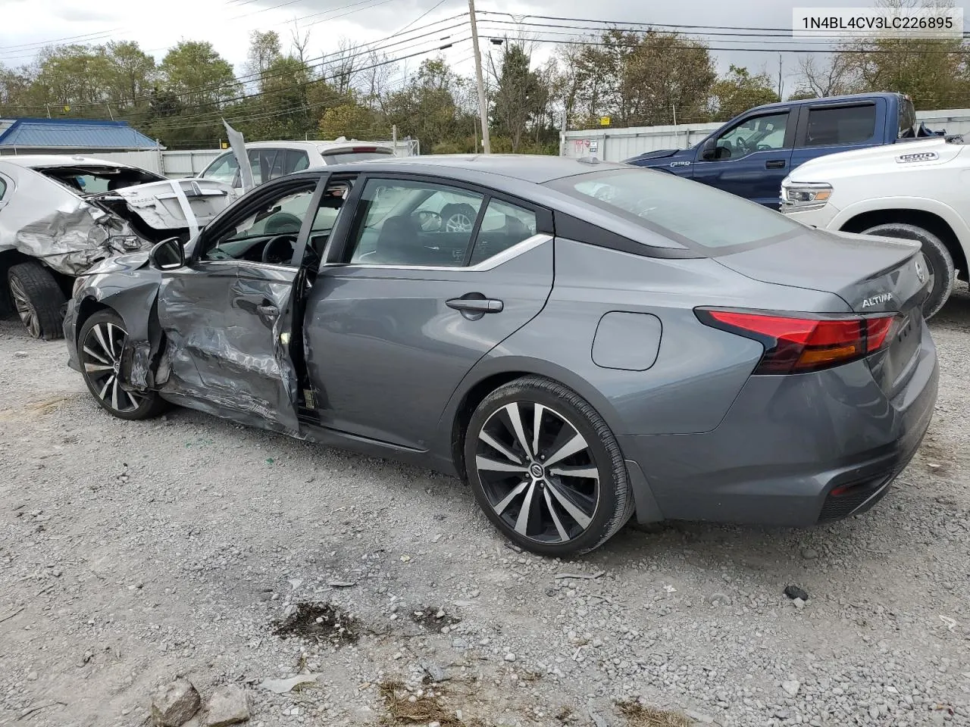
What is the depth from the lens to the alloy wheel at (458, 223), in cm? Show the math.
Edge pixels: (444, 220), (475, 220)
Physical span across the view ~ 13.5 cm
Span in the image = 475 - 444 = 31 px
Focal length ~ 750 px
Depth = focal length * physical span / span in the image = 750 * 13.5 / 31 = 326.6 cm
